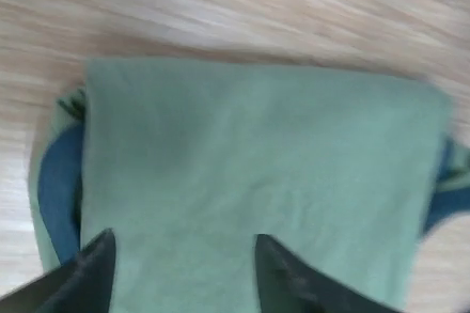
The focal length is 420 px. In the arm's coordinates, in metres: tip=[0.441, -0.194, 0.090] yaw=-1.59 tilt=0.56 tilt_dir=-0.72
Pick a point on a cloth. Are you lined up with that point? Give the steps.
Cloth: at (207, 155)
Going straight down, the gripper lands at: (163, 201)
Offset right in the picture ≈ 0.021 m
Offset up in the picture ≈ 0.016 m
Picture right, in the arm's axes = (cos(yaw), sin(yaw)) = (cos(-1.59), sin(-1.59)) = (-0.019, -1.000)
Picture up, in the arm's axes = (-sin(yaw), cos(yaw)) = (1.000, -0.019)
Move = offset right × picture right + offset up × picture up = 0.021 × (-0.019, -1.000) + 0.016 × (1.000, -0.019) = (0.016, -0.021) m
Goal = tip + move = (0.441, -0.194) + (0.016, -0.021) = (0.457, -0.215) m
Length of the move = √(0.016² + (-0.021)²) = 0.026 m
Lined up (within 0.02 m)? 0.026 ≥ 0.02, so no
